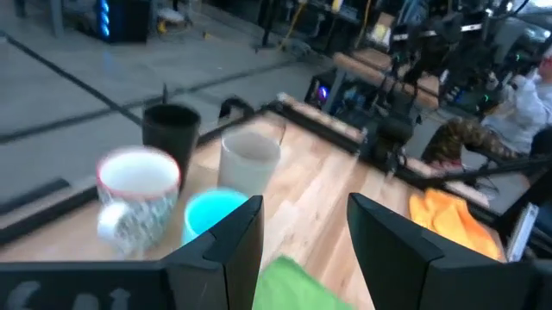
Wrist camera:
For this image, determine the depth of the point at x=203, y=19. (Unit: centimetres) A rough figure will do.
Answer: 518 centimetres
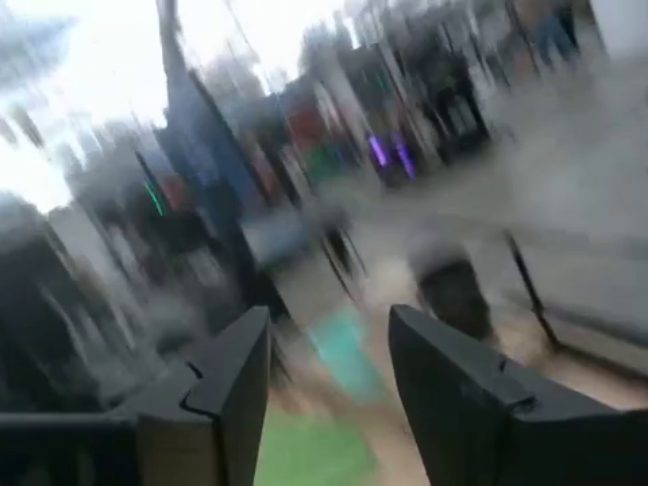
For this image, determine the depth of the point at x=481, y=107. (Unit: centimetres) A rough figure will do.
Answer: 502 centimetres
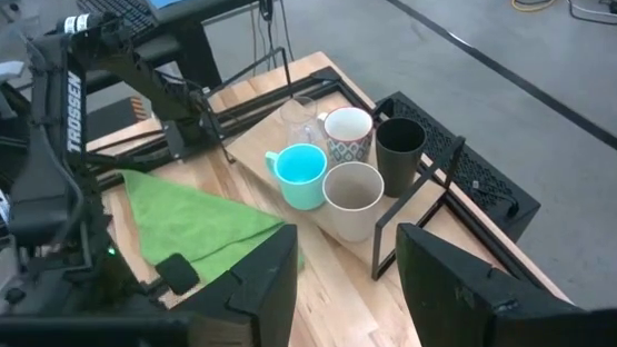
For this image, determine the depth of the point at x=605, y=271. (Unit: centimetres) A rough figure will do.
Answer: 135 centimetres
